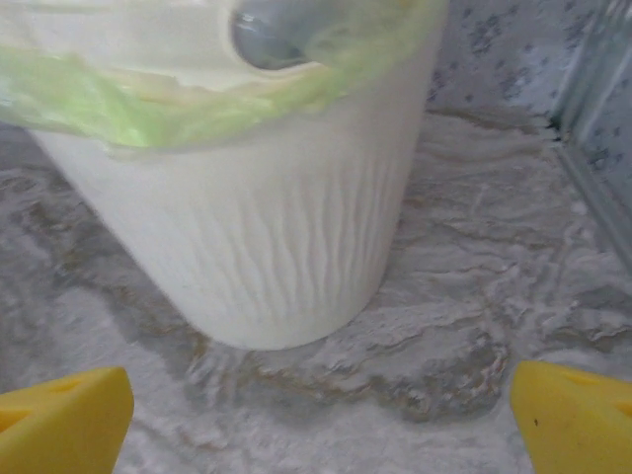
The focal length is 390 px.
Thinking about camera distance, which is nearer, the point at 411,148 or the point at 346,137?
the point at 346,137

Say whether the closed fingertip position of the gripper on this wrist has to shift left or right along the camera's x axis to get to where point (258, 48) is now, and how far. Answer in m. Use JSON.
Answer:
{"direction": "left", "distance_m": 0.018}

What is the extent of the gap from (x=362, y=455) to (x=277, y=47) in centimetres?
26.5

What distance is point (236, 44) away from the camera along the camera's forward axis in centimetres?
11.0

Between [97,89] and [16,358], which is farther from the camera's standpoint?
[16,358]

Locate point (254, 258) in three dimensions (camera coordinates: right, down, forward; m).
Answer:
(-0.035, 0.012, 0.215)

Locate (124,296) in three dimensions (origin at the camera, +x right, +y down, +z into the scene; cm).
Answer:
(-18.4, 5.7, 36.7)

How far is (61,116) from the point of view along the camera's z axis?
13.3cm

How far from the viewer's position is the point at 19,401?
0.240 feet

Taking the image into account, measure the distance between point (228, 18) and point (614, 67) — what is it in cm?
54.0

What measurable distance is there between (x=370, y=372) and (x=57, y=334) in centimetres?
28.1

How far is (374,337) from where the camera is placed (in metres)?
0.33

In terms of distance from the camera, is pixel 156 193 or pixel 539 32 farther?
pixel 539 32

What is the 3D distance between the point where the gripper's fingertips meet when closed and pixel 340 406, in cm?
22.0

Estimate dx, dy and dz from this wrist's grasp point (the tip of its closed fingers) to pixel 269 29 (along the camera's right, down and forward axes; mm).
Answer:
(-15, -94, 15)

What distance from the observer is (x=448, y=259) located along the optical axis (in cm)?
37.5

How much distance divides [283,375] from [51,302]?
9.50 inches

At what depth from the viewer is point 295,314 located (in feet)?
0.92

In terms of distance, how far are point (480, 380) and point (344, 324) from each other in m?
0.12

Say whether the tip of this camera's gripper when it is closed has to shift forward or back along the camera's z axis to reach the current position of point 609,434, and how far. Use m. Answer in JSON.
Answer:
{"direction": "back", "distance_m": 0.029}

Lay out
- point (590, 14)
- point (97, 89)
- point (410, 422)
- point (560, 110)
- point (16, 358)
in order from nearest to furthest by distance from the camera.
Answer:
1. point (97, 89)
2. point (410, 422)
3. point (16, 358)
4. point (590, 14)
5. point (560, 110)

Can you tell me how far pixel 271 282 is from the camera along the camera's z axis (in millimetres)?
238

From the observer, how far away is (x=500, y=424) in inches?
10.93

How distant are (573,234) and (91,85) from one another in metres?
0.43

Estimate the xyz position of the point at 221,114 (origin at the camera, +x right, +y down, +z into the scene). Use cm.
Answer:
(-3.2, -4.1, 12.9)

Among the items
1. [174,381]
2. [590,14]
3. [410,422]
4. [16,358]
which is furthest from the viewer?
[590,14]

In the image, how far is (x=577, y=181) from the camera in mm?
452
